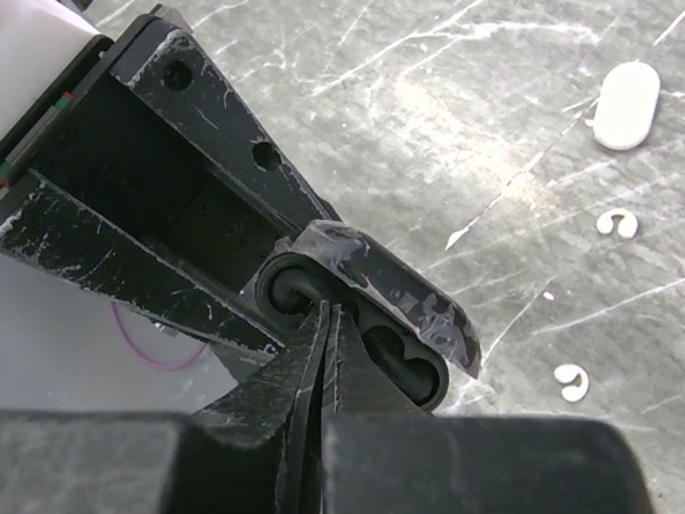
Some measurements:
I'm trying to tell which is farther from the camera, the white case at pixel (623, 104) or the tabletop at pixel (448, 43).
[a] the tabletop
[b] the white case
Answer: [a] the tabletop
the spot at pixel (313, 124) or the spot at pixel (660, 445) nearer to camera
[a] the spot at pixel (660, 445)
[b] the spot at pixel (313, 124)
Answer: [a] the spot at pixel (660, 445)
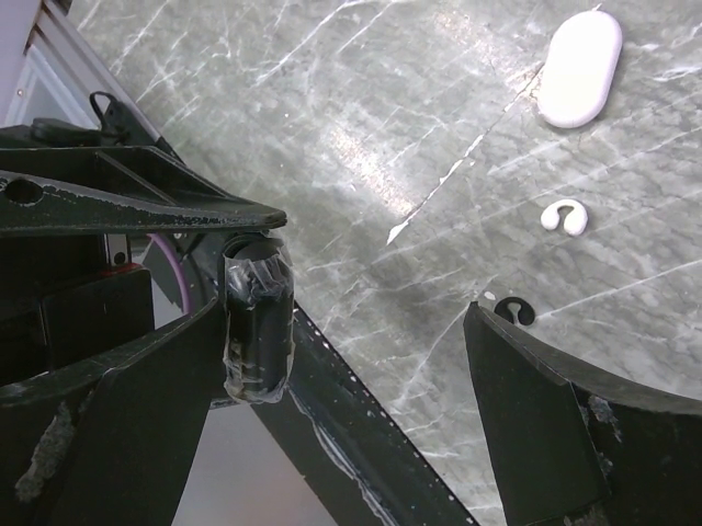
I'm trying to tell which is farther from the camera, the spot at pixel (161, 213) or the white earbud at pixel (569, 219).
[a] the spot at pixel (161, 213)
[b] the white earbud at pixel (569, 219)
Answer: [b] the white earbud at pixel (569, 219)
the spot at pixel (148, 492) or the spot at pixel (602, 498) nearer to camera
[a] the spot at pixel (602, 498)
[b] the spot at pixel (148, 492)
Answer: [a] the spot at pixel (602, 498)
